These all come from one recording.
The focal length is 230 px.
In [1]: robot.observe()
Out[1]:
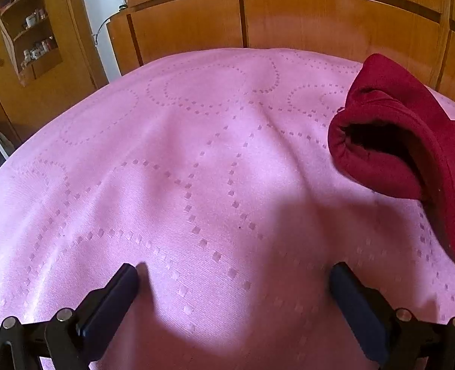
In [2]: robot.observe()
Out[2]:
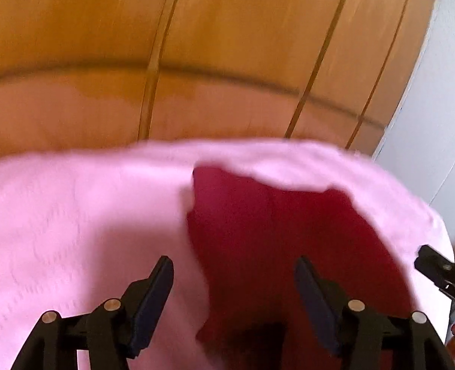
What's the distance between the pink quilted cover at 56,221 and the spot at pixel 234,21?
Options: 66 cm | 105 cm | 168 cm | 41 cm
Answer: 41 cm
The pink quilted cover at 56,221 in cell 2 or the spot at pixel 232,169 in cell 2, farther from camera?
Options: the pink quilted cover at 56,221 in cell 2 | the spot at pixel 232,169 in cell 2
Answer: the spot at pixel 232,169 in cell 2
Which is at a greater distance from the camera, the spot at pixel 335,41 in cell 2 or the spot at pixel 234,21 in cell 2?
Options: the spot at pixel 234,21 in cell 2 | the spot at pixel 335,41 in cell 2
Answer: the spot at pixel 335,41 in cell 2
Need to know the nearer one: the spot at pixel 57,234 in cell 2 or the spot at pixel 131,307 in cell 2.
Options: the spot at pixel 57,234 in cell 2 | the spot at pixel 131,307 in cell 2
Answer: the spot at pixel 131,307 in cell 2
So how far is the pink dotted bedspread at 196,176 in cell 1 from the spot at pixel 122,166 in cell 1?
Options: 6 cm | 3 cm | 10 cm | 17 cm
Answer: 6 cm
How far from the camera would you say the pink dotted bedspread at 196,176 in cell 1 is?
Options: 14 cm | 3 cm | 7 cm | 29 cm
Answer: 14 cm
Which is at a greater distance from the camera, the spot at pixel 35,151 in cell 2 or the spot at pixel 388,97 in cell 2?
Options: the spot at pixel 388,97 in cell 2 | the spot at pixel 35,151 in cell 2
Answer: the spot at pixel 388,97 in cell 2
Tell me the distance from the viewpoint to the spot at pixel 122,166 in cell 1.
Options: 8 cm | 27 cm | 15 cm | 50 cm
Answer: 15 cm
